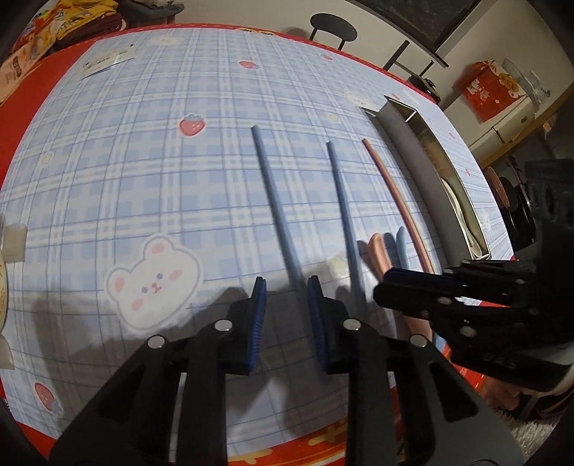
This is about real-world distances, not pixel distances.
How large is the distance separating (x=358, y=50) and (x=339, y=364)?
1596mm

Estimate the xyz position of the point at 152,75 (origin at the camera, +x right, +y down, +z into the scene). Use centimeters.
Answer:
(-16.6, -18.9, 18.3)

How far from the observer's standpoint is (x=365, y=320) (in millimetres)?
161

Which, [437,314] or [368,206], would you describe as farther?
[368,206]

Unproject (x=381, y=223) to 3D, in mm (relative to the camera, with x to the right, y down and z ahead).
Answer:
(94, -7, 209)

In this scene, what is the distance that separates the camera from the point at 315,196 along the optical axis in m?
0.190

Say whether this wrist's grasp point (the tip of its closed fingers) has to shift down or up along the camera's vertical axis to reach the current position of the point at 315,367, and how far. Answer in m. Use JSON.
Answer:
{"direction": "down", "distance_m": 0.062}

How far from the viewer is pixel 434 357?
5.4 cm

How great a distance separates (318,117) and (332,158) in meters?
0.069

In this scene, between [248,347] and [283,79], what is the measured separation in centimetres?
31.4

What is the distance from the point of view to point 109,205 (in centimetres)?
12.3

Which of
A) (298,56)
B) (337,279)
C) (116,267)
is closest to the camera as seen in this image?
(116,267)

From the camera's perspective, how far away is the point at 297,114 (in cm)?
23.1

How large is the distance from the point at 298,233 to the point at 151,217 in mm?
110

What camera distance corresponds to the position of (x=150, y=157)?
148mm

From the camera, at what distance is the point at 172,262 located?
0.421 ft

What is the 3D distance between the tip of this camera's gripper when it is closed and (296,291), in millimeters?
24

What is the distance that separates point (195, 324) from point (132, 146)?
15.2 cm

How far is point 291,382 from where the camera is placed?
12.4 centimetres

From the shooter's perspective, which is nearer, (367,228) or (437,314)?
(437,314)

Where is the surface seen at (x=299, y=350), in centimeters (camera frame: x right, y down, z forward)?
(0.8, 8.2, 13.5)

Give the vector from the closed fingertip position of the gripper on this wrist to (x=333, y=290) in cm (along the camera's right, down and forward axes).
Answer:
(3.5, 1.1, 3.1)

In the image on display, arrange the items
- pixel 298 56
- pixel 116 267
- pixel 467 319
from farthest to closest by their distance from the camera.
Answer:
1. pixel 298 56
2. pixel 116 267
3. pixel 467 319

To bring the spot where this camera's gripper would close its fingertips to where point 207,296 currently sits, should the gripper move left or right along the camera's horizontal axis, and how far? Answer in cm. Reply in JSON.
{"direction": "left", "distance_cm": 5.0}

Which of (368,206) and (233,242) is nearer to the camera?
(233,242)

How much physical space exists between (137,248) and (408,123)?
436 mm

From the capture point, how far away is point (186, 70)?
8.03 inches
